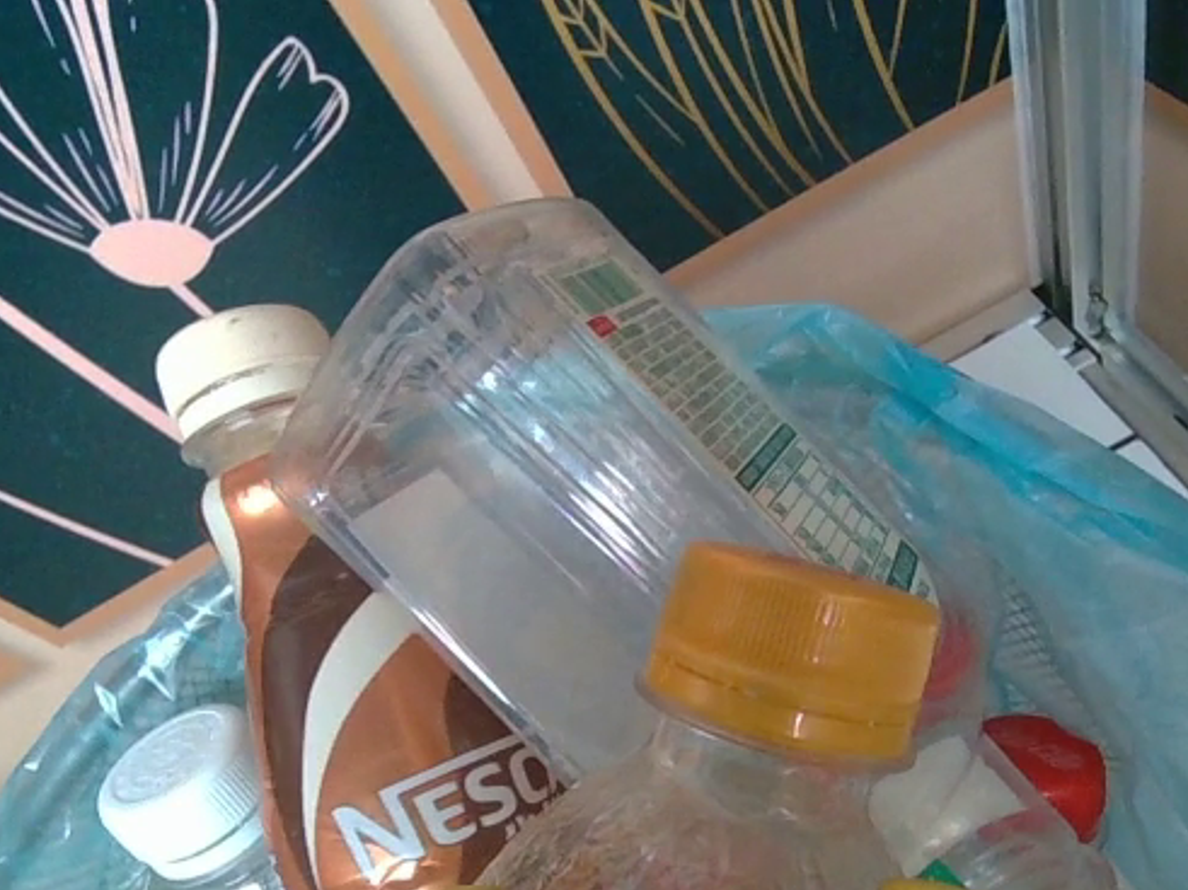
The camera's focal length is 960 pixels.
(1) The white cap seen at (248,356) should sit in the middle of the final image. Adding canvas is not allowed, only trimming: which side, right or left?
Solution: right
(2) Sorting the image centre and the brown Nescafe bottle seen at (398,782) by x ascending, which comes first, the centre or the object?
Solution: the object
